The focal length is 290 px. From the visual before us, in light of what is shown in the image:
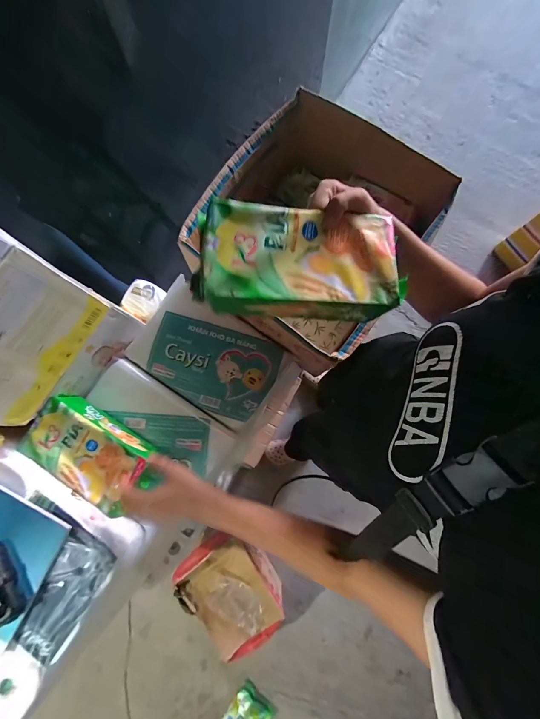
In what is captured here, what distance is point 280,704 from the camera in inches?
44.98

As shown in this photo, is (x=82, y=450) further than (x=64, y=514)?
Yes

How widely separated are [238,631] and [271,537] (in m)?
1.003

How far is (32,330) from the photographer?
405 millimetres

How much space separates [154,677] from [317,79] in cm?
308.9

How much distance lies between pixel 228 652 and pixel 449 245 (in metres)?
2.084

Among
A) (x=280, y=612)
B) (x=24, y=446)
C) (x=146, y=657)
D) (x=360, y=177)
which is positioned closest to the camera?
(x=24, y=446)

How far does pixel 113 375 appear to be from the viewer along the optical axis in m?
0.565

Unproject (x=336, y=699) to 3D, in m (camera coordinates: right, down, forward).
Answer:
(0.275, 1.405, 1.176)

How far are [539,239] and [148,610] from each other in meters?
2.376

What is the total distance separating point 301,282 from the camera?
0.294m

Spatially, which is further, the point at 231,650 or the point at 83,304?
the point at 231,650

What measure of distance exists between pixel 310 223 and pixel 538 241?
1.627 meters

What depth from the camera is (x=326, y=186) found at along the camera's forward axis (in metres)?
0.311

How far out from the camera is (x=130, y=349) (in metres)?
0.606

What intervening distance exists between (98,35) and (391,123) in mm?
1507

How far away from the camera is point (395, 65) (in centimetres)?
172.6

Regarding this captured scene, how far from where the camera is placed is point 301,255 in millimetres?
298

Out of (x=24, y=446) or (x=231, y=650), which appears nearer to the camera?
(x=24, y=446)

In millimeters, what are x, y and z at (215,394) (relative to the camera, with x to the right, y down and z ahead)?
(-112, 72, 590)

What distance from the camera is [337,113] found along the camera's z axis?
57.3 cm

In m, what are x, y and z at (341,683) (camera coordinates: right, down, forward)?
(0.299, 1.362, 1.196)

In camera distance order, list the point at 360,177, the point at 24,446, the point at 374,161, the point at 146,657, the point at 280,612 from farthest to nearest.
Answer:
1. the point at 146,657
2. the point at 280,612
3. the point at 360,177
4. the point at 374,161
5. the point at 24,446
